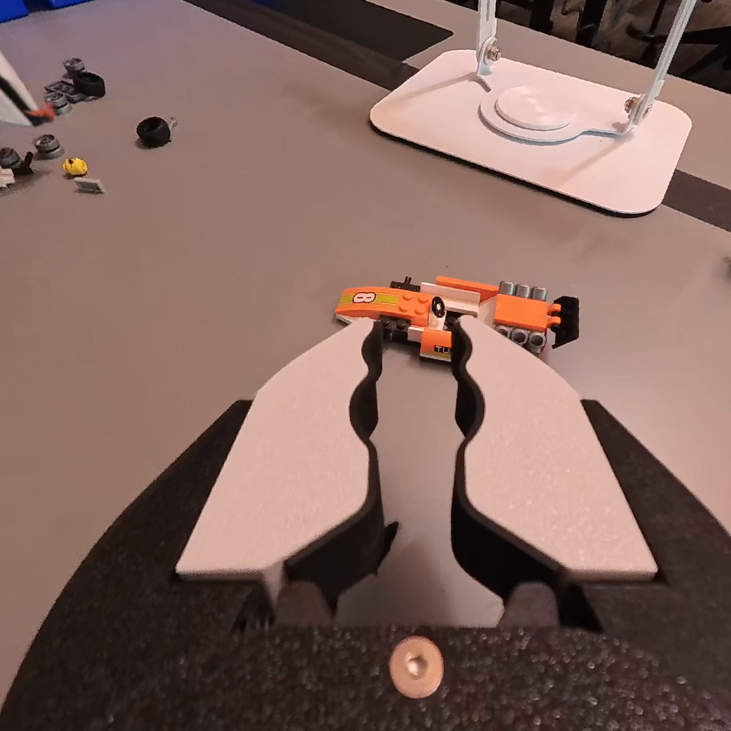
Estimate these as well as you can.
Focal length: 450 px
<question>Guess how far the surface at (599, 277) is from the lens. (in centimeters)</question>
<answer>Looking through the camera, the surface at (599, 277) is about 24.6 centimetres away.</answer>
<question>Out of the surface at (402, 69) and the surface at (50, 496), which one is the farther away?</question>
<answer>Between the surface at (402, 69) and the surface at (50, 496), the one lying at greater depth is the surface at (402, 69).</answer>
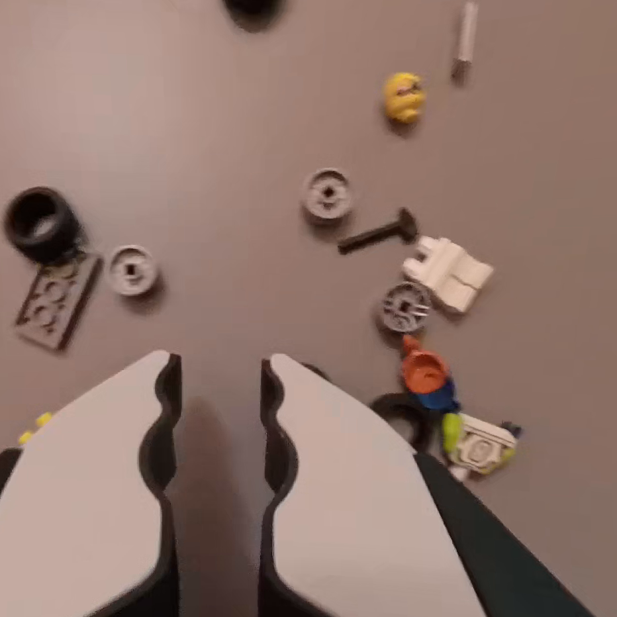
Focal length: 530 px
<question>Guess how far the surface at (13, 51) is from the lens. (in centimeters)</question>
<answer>Looking through the camera, the surface at (13, 51) is about 16.5 centimetres away.</answer>
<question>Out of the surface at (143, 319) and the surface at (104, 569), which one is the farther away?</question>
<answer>Between the surface at (143, 319) and the surface at (104, 569), the one lying at greater depth is the surface at (143, 319).</answer>
